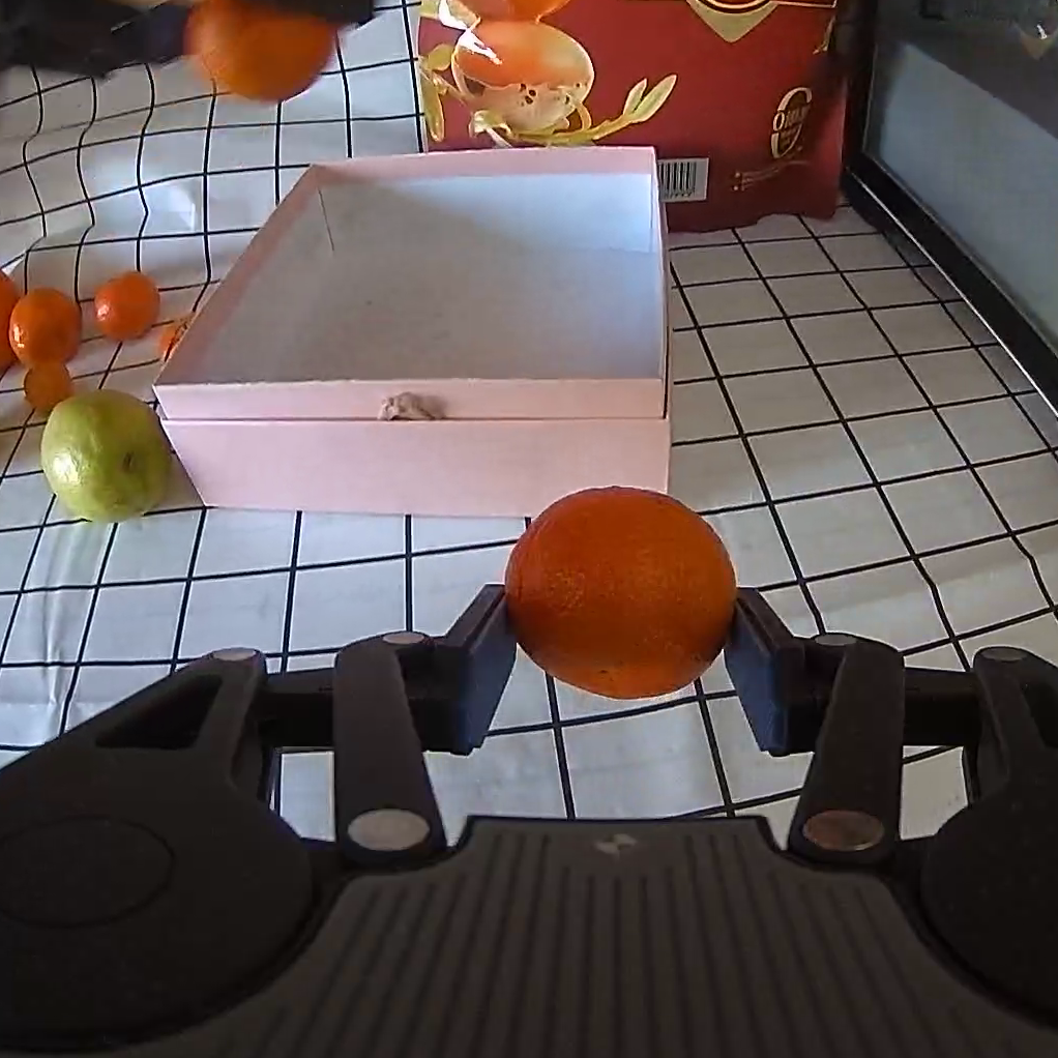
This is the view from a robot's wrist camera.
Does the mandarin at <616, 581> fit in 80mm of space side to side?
Yep
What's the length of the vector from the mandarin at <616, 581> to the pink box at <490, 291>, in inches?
12.2in
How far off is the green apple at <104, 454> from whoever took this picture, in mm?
265mm
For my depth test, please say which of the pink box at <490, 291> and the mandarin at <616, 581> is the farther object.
The pink box
